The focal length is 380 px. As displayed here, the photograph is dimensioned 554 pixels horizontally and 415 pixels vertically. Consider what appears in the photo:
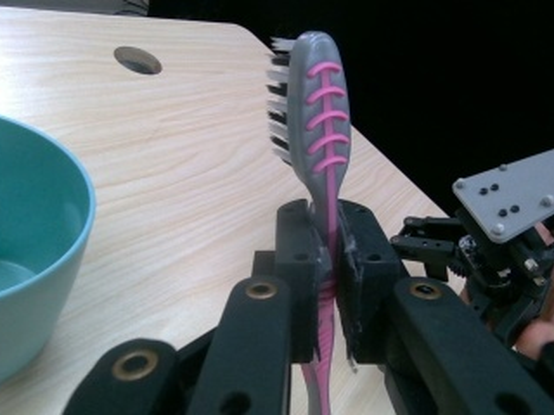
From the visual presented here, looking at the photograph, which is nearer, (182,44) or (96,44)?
(96,44)

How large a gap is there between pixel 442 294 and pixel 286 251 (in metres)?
0.032

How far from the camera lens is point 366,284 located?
77mm

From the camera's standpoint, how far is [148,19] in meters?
0.471

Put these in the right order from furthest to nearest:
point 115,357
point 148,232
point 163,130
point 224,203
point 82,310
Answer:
point 163,130 → point 224,203 → point 148,232 → point 82,310 → point 115,357

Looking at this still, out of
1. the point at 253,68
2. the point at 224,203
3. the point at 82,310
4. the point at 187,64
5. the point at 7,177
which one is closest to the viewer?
the point at 7,177

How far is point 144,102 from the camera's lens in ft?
1.200

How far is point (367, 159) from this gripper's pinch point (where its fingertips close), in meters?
0.417

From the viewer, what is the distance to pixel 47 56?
34.4 centimetres

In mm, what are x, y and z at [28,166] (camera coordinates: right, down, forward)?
(-110, -18, 169)

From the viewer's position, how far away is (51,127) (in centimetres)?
29.3

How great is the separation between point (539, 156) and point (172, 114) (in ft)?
1.014

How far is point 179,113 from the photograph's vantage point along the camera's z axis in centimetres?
38.0

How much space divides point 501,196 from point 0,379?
28.6cm

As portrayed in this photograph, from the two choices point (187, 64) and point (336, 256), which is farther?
point (187, 64)

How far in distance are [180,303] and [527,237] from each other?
0.730ft

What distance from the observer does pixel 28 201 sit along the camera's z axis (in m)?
0.181

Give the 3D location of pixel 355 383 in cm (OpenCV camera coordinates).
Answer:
(5.8, 12.9, 27.2)

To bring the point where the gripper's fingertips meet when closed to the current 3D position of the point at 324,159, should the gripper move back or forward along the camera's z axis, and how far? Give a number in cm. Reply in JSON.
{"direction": "back", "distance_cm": 2.8}

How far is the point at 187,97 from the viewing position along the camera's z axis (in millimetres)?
404

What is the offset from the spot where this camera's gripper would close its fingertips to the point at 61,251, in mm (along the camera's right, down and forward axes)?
(-120, 15, 77)

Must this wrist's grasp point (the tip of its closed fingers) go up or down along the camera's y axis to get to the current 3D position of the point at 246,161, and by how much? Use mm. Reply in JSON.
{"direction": "up", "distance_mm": 54}

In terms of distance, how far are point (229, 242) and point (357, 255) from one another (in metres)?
0.229

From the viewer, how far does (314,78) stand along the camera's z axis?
0.262ft

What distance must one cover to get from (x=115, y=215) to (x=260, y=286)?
0.744 feet

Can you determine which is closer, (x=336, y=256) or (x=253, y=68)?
(x=336, y=256)

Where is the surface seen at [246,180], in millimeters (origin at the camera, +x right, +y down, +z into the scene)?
(-29, -26, 362)
